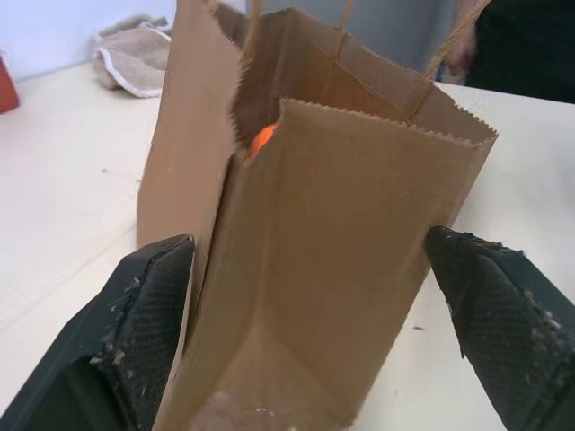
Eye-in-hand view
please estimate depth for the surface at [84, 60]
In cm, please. The depth is 58 centimetres.
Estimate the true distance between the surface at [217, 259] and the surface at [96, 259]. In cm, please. Straight line: 21 centimetres.
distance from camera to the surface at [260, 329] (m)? Around 0.17 metres.
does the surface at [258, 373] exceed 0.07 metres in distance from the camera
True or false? true
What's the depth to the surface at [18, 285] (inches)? Around 9 inches.
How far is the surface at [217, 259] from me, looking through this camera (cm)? It's roughly 9 centimetres from the lens.
